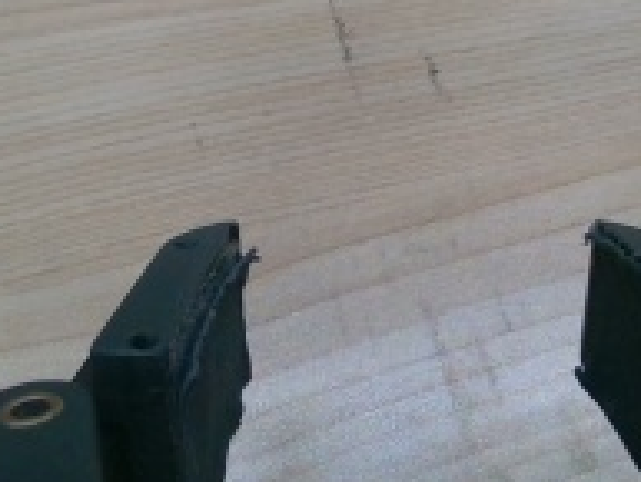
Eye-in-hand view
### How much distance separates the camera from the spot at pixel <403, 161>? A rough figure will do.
approx. 18 centimeters

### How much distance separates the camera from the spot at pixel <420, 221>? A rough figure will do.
approx. 17 centimeters

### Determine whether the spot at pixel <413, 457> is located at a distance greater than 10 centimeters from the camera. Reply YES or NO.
YES

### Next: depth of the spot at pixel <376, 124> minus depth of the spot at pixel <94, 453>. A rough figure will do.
approx. 12 centimeters

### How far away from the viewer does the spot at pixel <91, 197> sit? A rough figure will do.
approx. 18 centimeters

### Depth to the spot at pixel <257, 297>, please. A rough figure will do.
approx. 16 centimeters

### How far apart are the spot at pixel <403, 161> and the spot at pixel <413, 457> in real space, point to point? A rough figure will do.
approx. 7 centimeters

